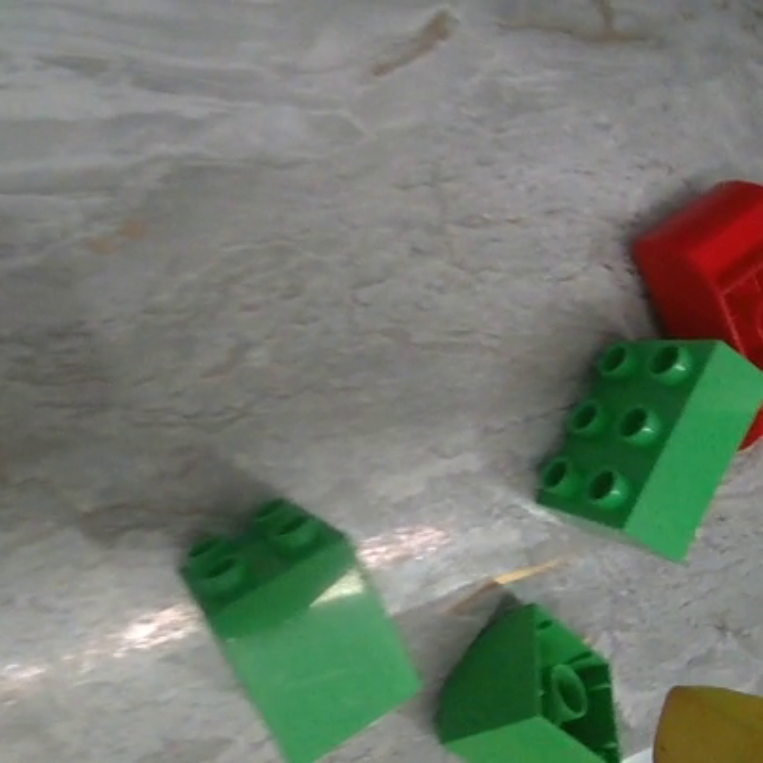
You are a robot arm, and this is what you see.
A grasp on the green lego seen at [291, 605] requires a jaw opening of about 0.030 metres.
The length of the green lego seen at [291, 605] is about 0.046 metres.
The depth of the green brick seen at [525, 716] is 0.164 metres.
